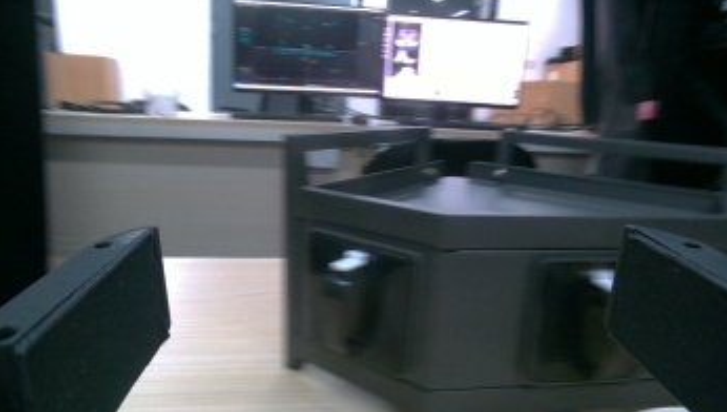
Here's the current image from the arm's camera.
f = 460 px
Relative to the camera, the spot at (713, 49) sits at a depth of 1.36 m.
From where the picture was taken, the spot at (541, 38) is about 3.19 m away.
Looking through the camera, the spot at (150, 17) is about 3.27 m away.
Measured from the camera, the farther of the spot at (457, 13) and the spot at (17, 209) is the spot at (457, 13).
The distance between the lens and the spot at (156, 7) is 3.25 m.
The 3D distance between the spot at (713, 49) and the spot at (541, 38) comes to 1.96 m.
